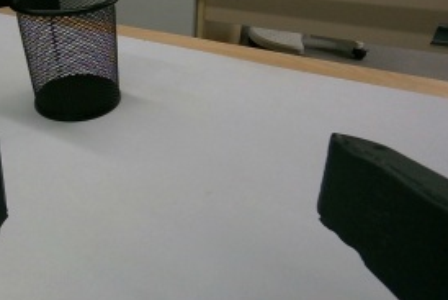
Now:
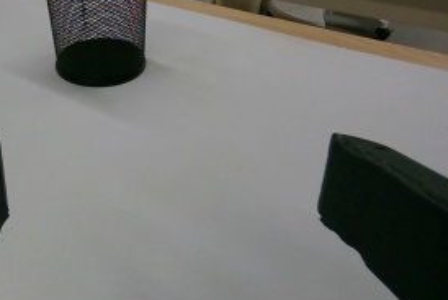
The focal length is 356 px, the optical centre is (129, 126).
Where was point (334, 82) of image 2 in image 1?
[300, 106]
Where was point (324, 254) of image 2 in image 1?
[290, 274]
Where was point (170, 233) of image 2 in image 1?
[142, 262]
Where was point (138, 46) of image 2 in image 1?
[112, 81]
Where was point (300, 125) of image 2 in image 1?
[267, 149]
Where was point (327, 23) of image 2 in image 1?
[306, 46]
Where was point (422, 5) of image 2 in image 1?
[391, 27]
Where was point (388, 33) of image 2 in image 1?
[364, 53]
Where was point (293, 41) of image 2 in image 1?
[262, 69]
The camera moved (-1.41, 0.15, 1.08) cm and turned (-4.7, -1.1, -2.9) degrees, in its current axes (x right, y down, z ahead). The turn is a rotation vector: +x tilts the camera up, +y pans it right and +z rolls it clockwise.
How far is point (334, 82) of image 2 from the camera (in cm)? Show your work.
Same point in image 1: (300, 106)
Lens distortion: small
Corrected for the turn = (300, 106) rotated by (4.7, 1.1, 2.9) degrees = (311, 85)
Parallax in x = 311 − 334 = -23 px
Pixels from centre = 311 − 129 = 182 px
Depth = (focal length × move right − pixels from centre × move ahead) / parallax = (356 × (-1.41) − 182 × 1.08) / (-23) = (-501.96 − 196.56) / (-23) = -698.52 / (-23) = 30.4 cm
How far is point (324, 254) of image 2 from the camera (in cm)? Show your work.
Same point in image 1: (290, 274)
Lens distortion: small
Corrected for the turn = (290, 274) rotated by (4.7, 1.1, 2.9) degrees = (286, 250)
Parallax in x = 286 − 324 = -38 px
Pixels from centre = 286 − 129 = 157 px
Depth = (focal length × move right − pixels from centre × move ahead) / parallax = (356 × (-1.41) − 157 × 1.08) / (-38) = (-501.96 − 169.56) / (-38) = -671.52 / (-38) = 17.7 cm
